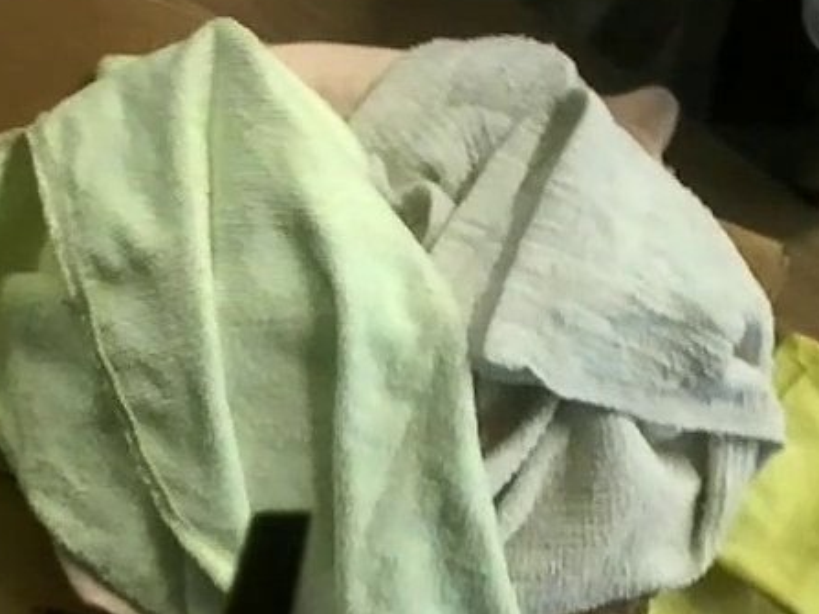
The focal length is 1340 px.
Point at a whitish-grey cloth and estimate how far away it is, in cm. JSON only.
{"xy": [622, 261], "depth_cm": 49.0}
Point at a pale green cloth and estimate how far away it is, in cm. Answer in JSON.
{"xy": [273, 352], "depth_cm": 48.2}
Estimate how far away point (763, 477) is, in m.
0.832
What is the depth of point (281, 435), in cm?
49.9
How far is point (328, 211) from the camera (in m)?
0.461
